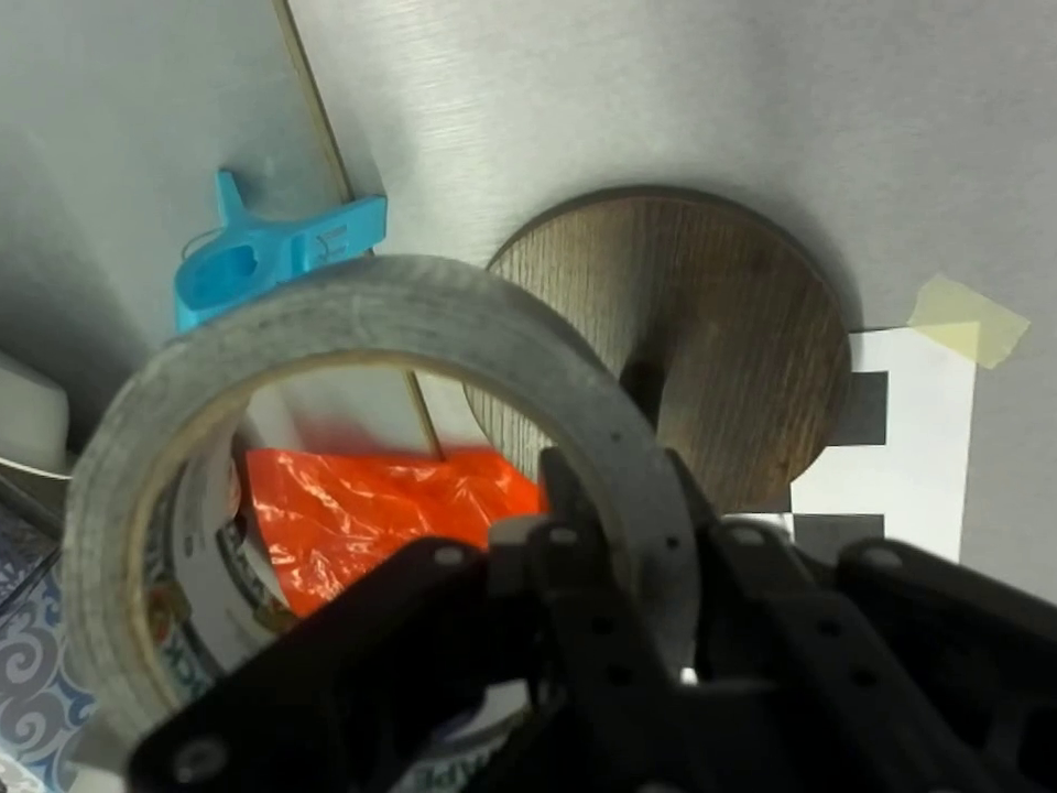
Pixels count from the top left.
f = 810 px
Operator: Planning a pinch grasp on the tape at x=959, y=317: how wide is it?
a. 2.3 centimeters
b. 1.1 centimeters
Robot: a.
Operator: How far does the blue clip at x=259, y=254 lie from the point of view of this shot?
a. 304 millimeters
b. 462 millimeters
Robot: a.
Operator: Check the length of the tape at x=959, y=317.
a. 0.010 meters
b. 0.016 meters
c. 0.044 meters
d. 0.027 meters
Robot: c.
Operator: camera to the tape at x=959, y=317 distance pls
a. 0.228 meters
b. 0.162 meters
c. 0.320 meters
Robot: c.
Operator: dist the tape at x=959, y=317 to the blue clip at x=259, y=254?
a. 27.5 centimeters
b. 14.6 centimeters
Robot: a.
